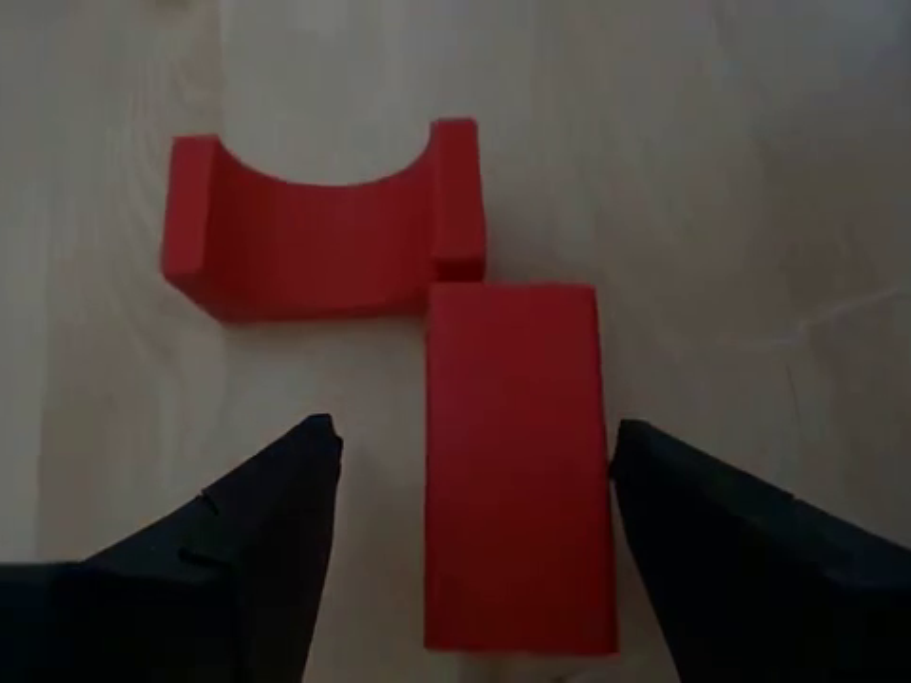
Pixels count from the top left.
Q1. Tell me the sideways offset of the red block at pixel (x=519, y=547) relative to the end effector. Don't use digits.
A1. Six millimetres to the right

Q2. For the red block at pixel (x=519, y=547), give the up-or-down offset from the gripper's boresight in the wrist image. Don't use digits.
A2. Six millimetres down

